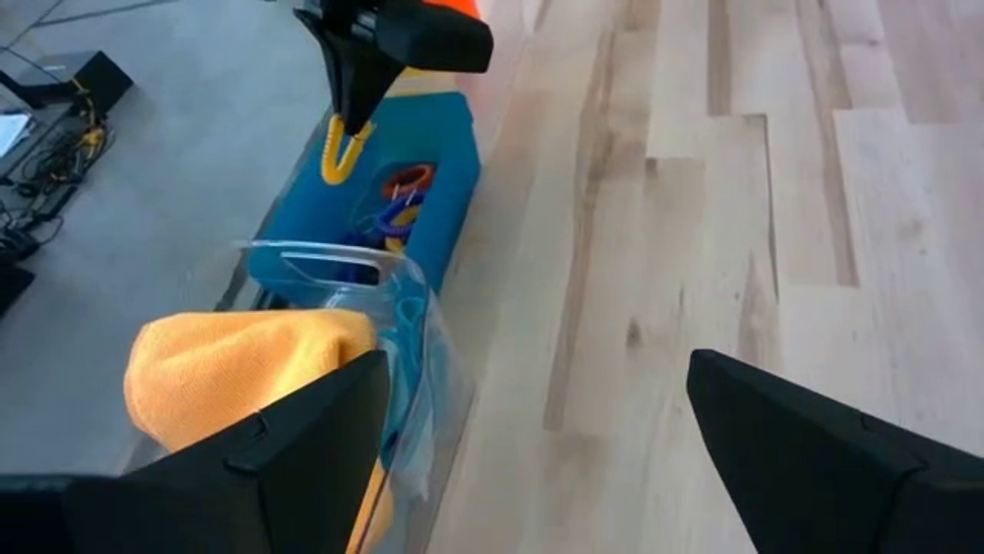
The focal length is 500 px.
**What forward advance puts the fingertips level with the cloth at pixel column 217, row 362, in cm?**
Still 13.0cm.

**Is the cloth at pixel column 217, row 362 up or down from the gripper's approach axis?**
The gripper should go down.

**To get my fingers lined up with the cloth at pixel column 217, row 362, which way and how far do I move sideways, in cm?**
Looks like 15.5cm to the left.

